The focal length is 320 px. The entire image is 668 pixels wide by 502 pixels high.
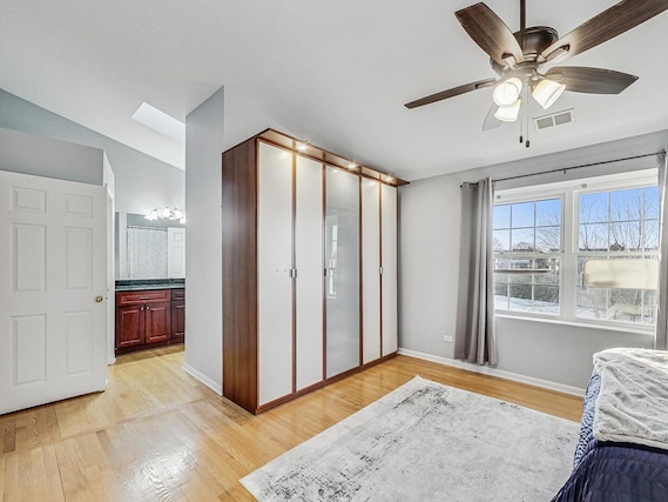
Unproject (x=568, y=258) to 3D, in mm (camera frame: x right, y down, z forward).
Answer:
(2494, 74, 3339)

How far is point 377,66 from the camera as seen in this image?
241 cm

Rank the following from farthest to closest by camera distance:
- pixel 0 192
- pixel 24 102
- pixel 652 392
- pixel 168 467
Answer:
pixel 24 102, pixel 0 192, pixel 168 467, pixel 652 392

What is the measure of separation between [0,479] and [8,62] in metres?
3.96

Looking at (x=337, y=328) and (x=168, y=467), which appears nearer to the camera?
(x=168, y=467)

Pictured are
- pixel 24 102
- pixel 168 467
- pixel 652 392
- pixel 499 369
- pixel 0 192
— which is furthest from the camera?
pixel 24 102

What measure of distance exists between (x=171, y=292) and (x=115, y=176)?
6.73ft

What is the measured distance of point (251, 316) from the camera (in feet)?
8.99

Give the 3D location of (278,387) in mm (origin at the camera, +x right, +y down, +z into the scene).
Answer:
(-496, 1230, 2880)

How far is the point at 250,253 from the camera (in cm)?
277

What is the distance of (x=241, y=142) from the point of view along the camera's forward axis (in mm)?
3020

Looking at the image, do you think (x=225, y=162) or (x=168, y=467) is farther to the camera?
(x=225, y=162)

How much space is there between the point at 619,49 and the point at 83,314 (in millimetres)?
4749

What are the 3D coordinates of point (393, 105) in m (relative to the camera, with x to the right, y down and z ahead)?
(0.55, -1.32, 2.88)

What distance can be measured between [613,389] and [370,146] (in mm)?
3102

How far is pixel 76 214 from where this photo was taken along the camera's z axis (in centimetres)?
309

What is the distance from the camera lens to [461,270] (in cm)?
388

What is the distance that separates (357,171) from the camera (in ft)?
12.3

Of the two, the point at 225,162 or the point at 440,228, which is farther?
the point at 440,228

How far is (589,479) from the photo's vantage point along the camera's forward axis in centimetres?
110

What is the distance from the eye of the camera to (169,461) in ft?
6.86

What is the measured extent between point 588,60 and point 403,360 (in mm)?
3547

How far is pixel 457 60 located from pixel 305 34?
108cm
